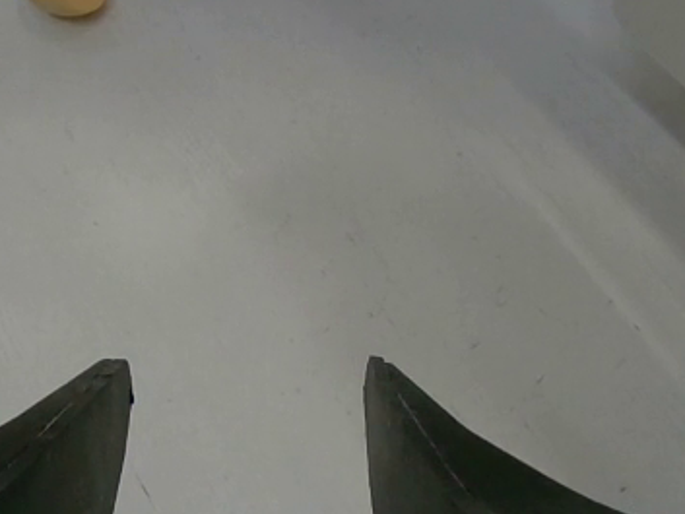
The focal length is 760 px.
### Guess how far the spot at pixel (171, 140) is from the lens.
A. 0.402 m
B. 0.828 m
A

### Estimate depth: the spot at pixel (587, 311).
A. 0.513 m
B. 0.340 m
B

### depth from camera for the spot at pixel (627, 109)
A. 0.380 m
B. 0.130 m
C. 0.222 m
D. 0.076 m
A

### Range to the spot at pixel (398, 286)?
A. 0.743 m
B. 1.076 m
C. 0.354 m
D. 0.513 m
C

